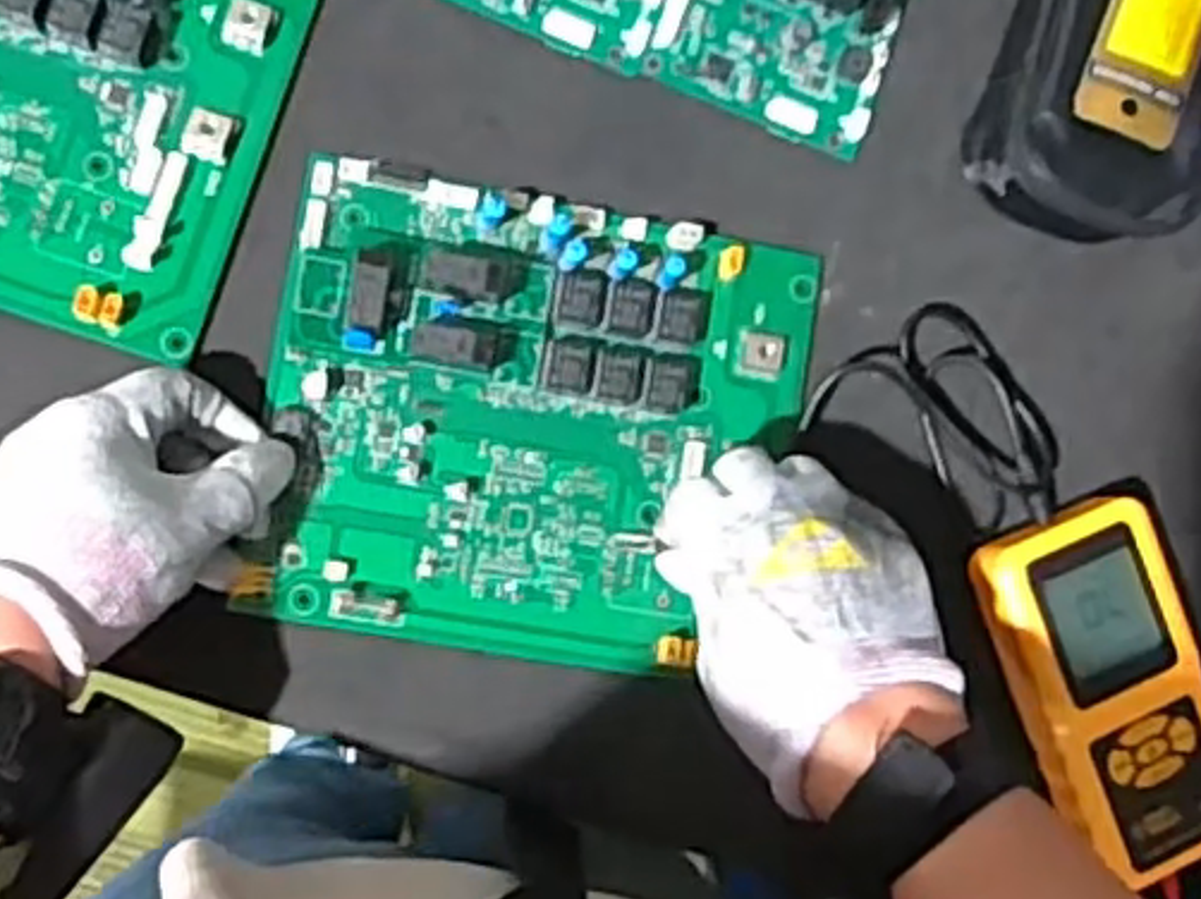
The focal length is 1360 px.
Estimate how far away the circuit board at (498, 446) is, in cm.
50.5
